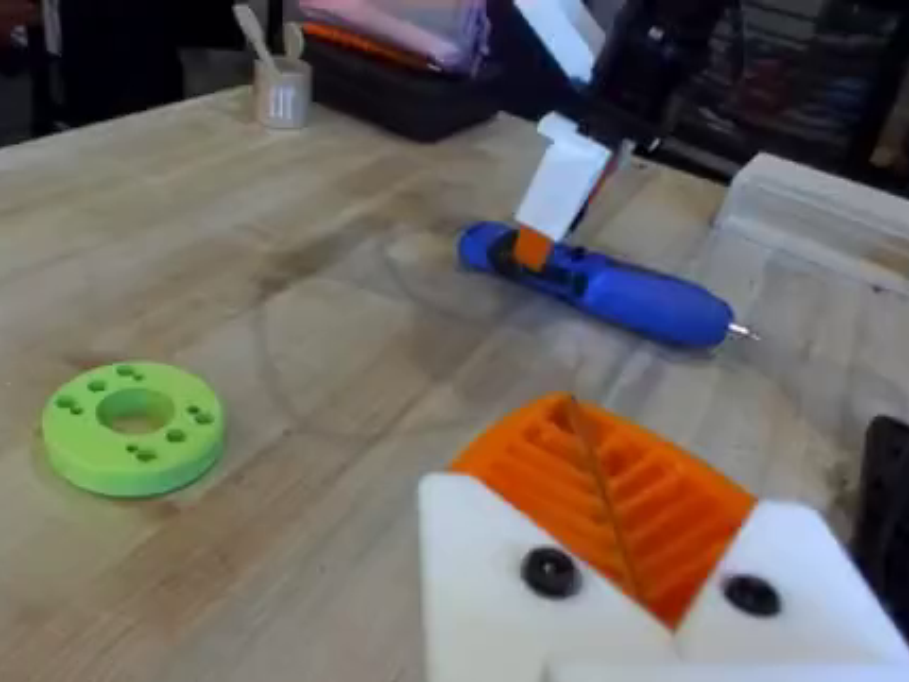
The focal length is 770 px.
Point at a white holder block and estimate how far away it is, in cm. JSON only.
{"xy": [816, 215], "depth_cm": 71.9}
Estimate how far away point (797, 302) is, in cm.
64.7
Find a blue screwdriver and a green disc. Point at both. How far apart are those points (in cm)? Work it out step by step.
Blue screwdriver: pixel (631, 296), depth ~ 54.9 cm
Green disc: pixel (132, 423), depth ~ 39.9 cm
Difference across the image ~ 31.8 cm
Depth difference = 54.9 - 39.9 = 15.0 cm
Straight-line distance = sqrt(difference across the image**2 + depth difference**2) = sqrt(31.8**2 + 15.0**2) = 35.2 cm
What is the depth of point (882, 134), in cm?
156.2
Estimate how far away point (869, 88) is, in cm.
142.4
